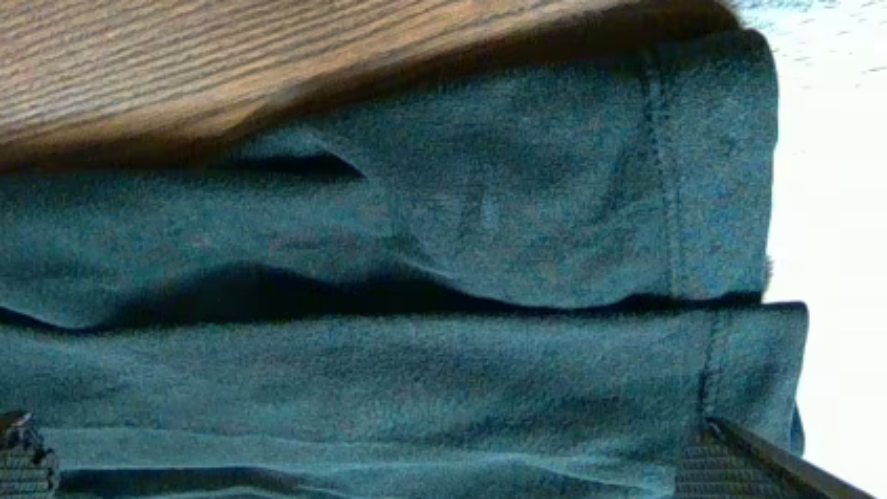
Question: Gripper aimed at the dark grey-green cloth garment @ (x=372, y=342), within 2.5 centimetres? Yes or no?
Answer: no

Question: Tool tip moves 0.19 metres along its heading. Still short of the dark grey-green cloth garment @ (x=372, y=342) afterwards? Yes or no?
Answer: no

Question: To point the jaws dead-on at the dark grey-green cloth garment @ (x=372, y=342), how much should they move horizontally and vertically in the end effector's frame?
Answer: right 0.2 centimetres, down 4.6 centimetres

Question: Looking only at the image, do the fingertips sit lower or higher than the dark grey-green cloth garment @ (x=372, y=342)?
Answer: lower

